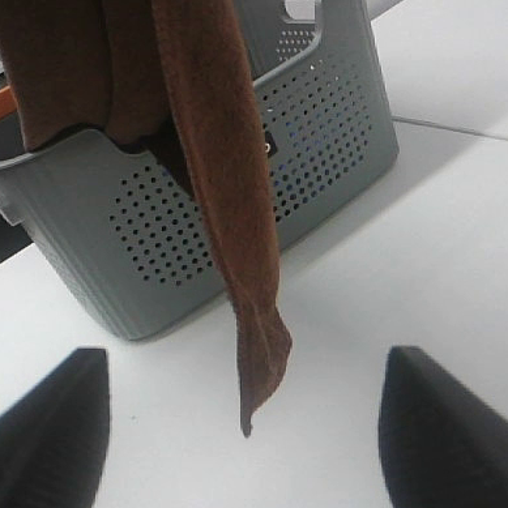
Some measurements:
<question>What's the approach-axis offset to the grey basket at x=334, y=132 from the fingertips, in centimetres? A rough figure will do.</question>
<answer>41 cm in the pointing direction.</answer>
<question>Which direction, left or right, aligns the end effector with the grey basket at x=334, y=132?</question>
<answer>Confirmed: right.</answer>
